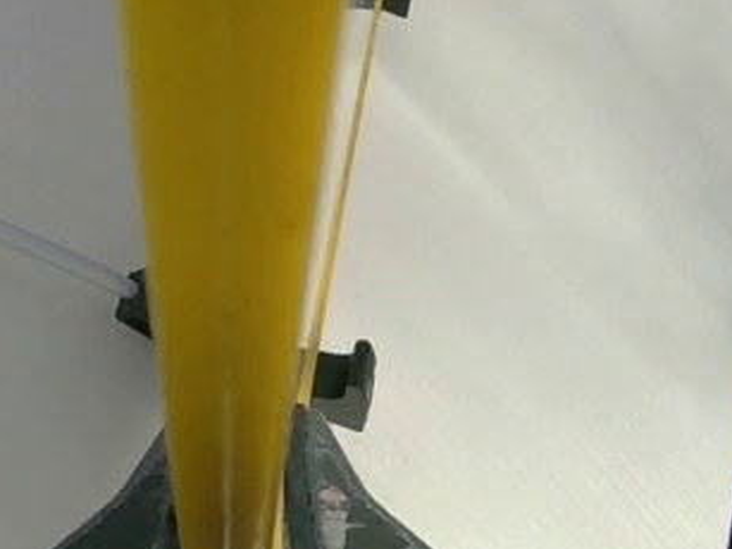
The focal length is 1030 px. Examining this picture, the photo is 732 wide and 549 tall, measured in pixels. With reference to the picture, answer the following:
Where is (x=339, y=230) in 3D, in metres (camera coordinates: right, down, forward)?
(-0.009, -0.014, 0.325)

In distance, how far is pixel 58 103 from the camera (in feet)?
0.868

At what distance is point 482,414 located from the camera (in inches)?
13.53

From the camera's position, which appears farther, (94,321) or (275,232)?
(94,321)

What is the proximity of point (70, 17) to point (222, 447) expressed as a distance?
0.763ft

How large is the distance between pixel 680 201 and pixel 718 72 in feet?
0.382

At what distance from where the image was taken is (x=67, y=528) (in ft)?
0.745

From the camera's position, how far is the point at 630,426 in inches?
15.88

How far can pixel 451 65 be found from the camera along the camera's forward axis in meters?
0.397

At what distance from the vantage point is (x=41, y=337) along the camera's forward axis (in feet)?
0.782

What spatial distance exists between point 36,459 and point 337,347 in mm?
104

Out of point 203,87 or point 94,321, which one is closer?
point 203,87

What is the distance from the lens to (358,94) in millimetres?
350

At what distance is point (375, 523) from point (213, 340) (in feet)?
0.143

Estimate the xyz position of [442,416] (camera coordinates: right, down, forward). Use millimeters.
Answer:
(23, 45, 329)

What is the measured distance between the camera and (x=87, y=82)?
27.3 centimetres

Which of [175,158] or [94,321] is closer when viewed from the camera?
[175,158]

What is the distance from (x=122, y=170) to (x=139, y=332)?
1.78 inches

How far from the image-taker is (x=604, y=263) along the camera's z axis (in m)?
0.429

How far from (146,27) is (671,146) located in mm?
488

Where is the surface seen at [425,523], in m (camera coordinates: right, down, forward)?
(0.017, 0.074, 0.308)
